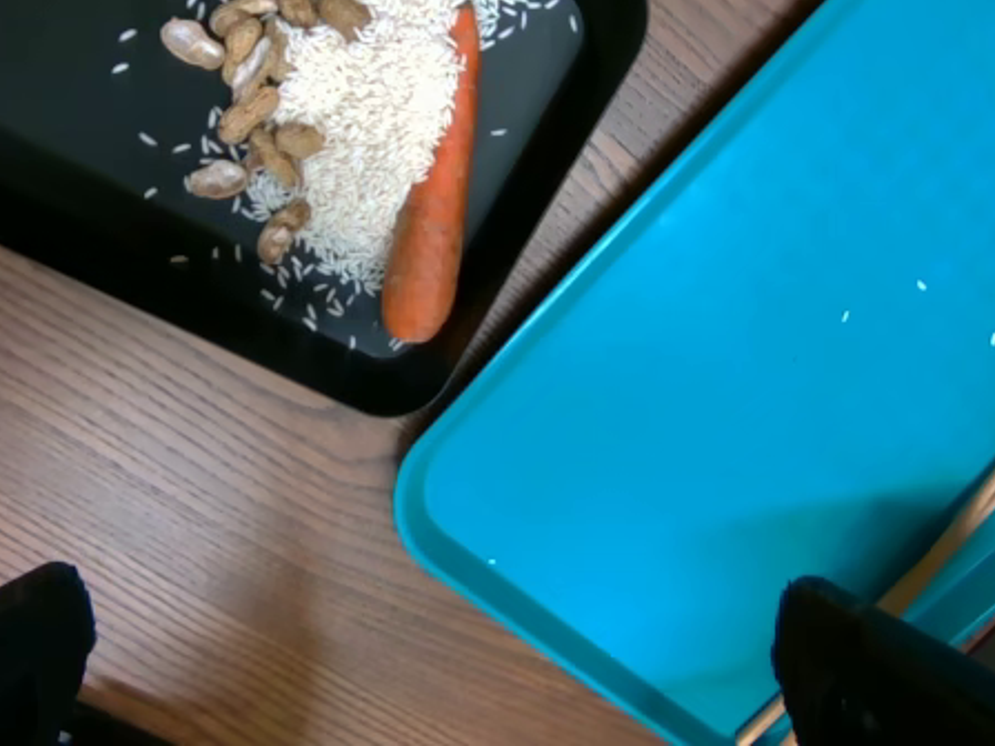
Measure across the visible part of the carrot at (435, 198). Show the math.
Physical span ≈ 12.6 cm
Endpoints: (410, 340), (470, 7)
Span in the image = √((470 − 410)² + (340 − 7)²) = 338 px
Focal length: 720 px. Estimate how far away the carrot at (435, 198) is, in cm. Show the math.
Depth = focal length × physical span ÷ span in the image = 720 × 12.6 ÷ 338 = 26.8 cm
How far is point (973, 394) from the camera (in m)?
0.35
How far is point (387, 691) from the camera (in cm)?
37.3
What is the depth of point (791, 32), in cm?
29.1
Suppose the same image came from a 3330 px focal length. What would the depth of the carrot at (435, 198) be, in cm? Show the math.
Depth = focal length × physical span ÷ span in the image = 3330 × 12.6 ÷ 338 = 124.1 cm
